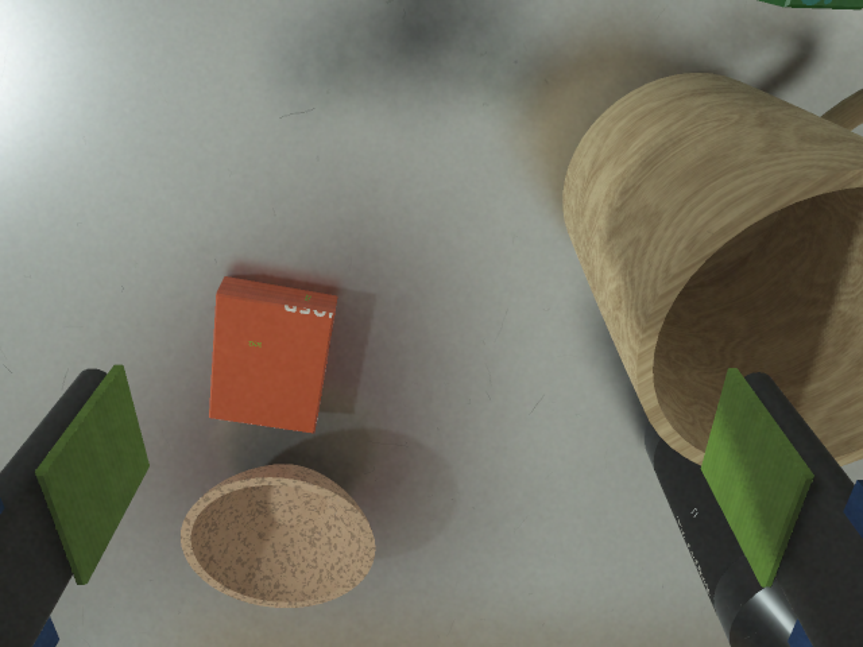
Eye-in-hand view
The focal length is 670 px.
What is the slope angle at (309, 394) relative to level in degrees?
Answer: 0
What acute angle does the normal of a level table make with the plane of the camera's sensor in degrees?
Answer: 58
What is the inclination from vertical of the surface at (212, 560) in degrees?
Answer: 25
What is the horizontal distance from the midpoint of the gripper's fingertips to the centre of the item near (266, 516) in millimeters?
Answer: 182
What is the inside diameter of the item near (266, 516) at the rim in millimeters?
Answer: 80
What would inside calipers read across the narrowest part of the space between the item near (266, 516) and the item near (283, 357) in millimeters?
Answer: 17
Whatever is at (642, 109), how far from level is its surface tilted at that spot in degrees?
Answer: 88
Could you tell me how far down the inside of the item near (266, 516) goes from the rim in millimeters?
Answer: 30
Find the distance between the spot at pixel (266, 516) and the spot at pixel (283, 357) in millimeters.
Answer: 108
